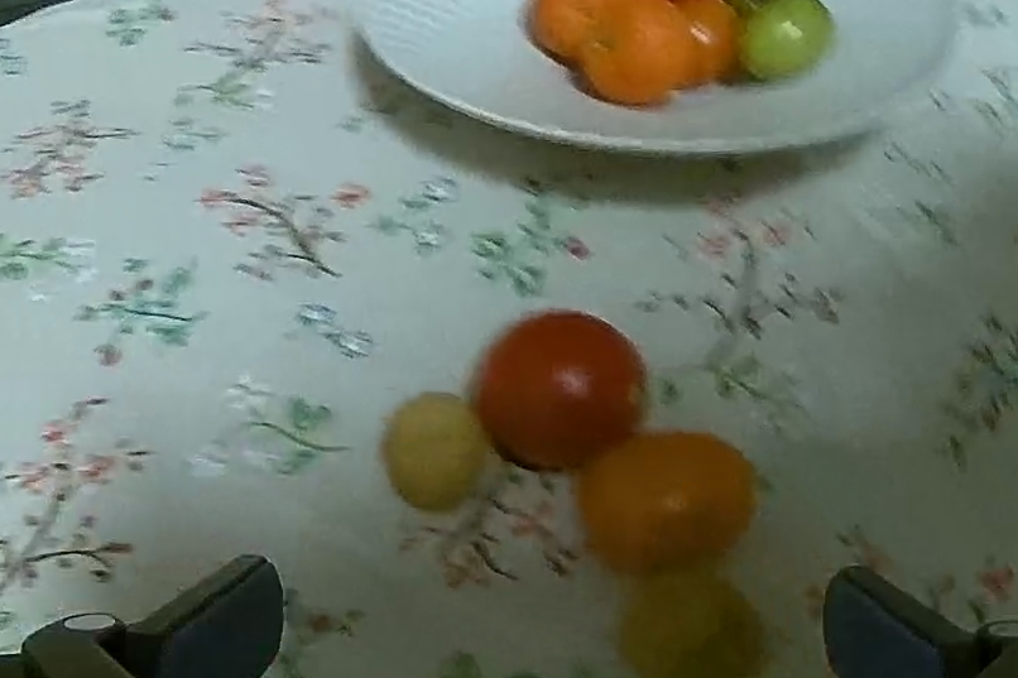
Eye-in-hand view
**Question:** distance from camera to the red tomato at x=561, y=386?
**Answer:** Roughly 206 millimetres from the viewpoint.

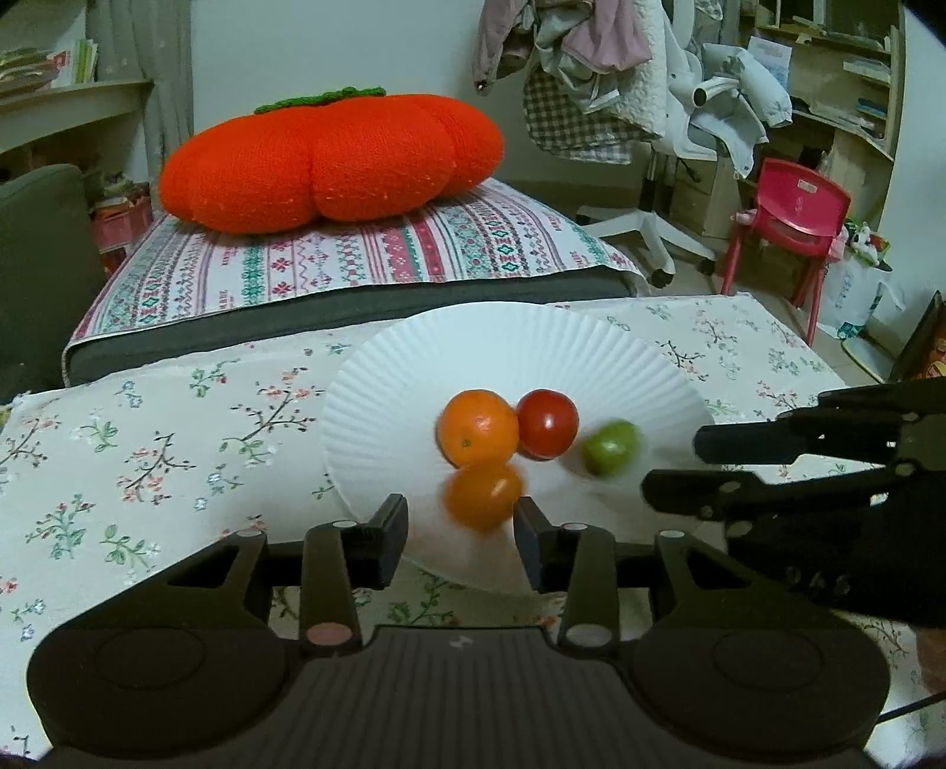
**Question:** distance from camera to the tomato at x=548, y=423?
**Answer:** Roughly 230 millimetres from the viewpoint.

